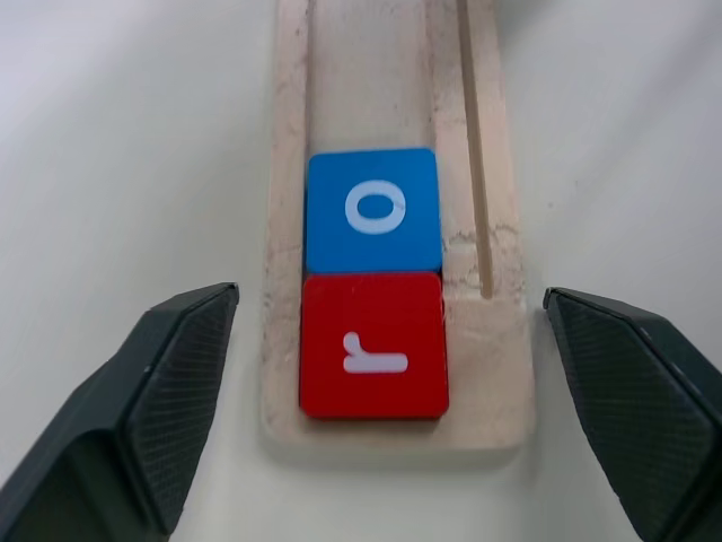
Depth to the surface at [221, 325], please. 3.4 in.
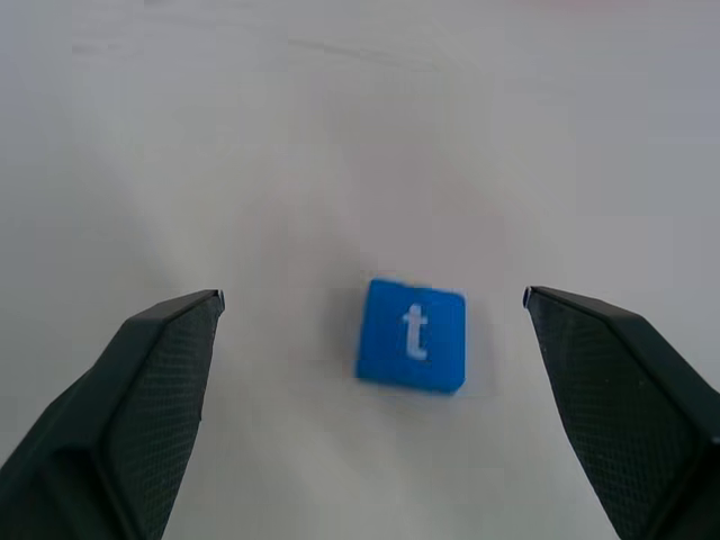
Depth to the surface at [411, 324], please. 5.5 in.
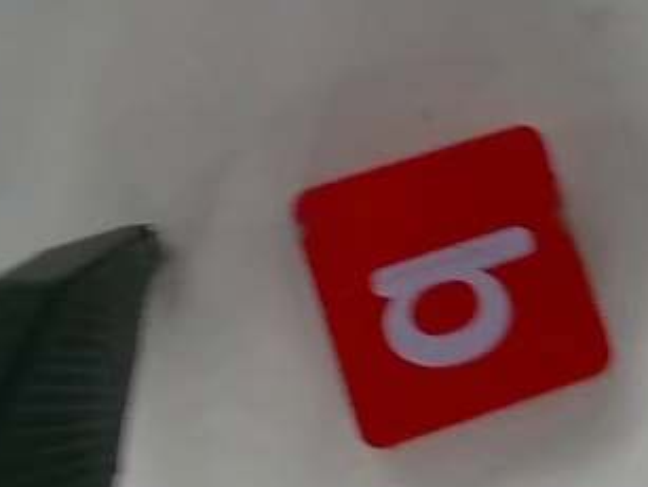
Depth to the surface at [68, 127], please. 4.3 in.
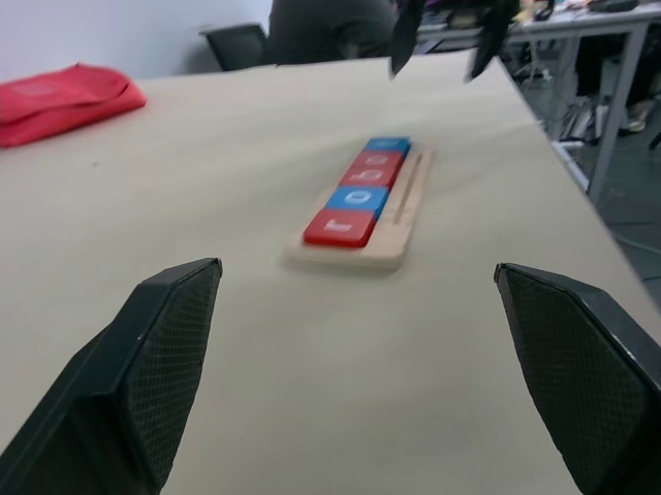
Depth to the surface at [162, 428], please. 2.7 in.
